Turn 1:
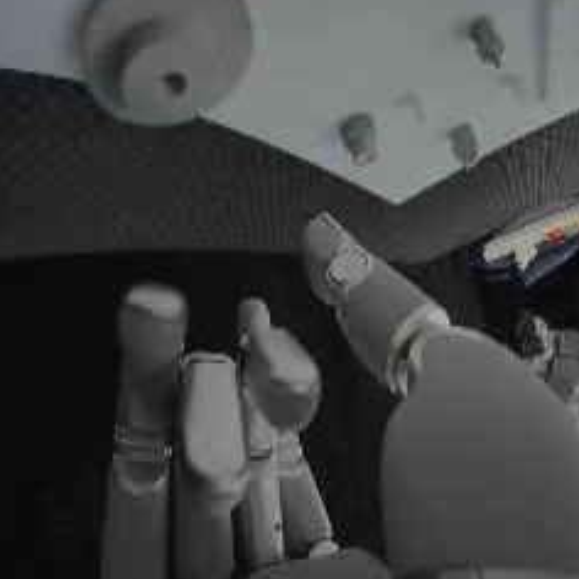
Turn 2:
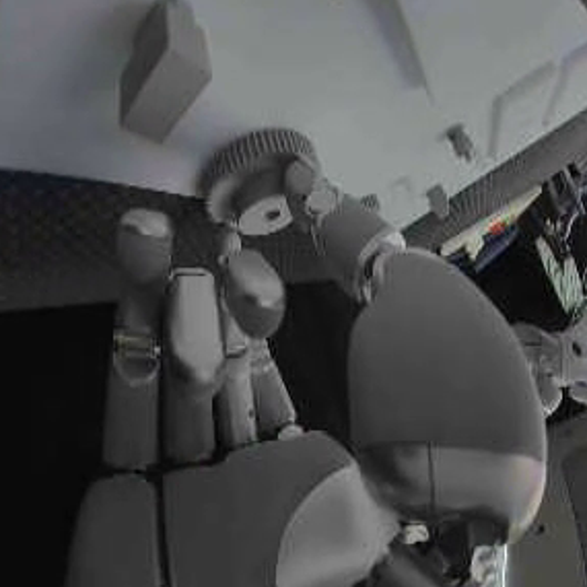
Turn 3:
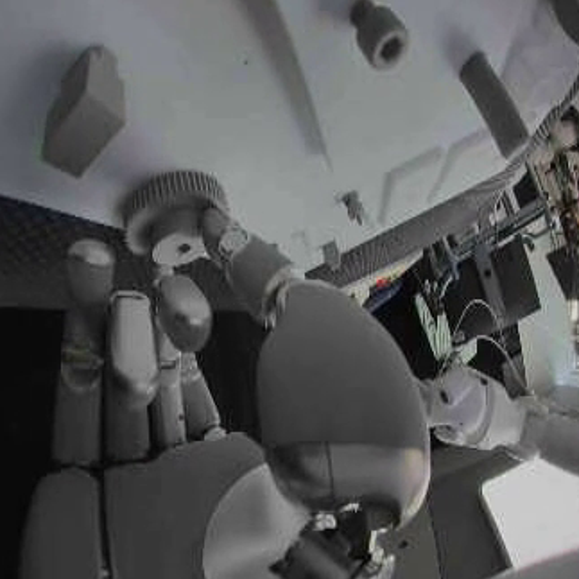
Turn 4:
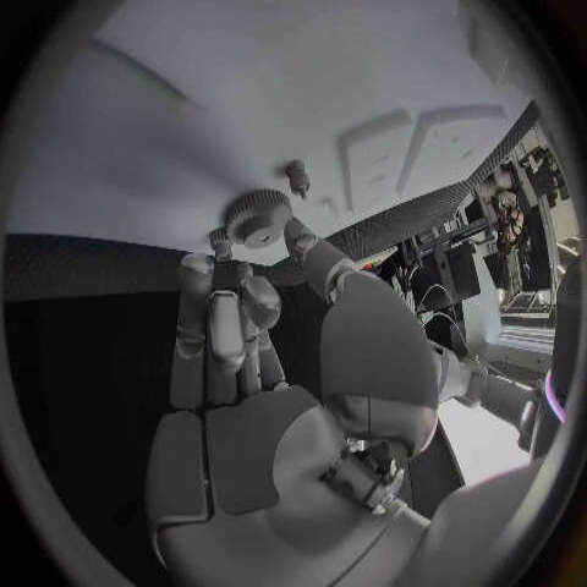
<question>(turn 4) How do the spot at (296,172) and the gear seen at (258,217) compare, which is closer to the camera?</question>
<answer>The spot at (296,172)</answer>
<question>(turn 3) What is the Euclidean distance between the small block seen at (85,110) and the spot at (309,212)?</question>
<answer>17.6 centimeters</answer>
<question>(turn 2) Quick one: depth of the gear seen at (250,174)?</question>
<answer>11.6 centimeters</answer>
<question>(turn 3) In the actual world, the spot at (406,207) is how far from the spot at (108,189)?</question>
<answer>27.7 centimeters</answer>
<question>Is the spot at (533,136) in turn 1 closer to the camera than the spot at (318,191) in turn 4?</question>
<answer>No</answer>
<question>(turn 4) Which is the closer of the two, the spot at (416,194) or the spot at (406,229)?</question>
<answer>The spot at (416,194)</answer>
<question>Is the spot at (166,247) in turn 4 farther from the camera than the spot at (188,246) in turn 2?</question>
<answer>No</answer>
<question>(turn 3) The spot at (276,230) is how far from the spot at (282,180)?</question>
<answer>6.3 centimeters</answer>
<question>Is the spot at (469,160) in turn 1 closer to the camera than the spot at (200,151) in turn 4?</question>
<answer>No</answer>
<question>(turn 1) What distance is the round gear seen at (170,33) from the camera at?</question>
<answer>8.9 centimeters</answer>
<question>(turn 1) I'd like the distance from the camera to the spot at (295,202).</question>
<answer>28.7 centimeters</answer>
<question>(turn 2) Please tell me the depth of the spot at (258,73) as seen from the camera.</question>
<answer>8.5 centimeters</answer>
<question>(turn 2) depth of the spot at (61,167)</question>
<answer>7.9 centimeters</answer>
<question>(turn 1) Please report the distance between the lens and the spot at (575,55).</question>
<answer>14.3 centimeters</answer>
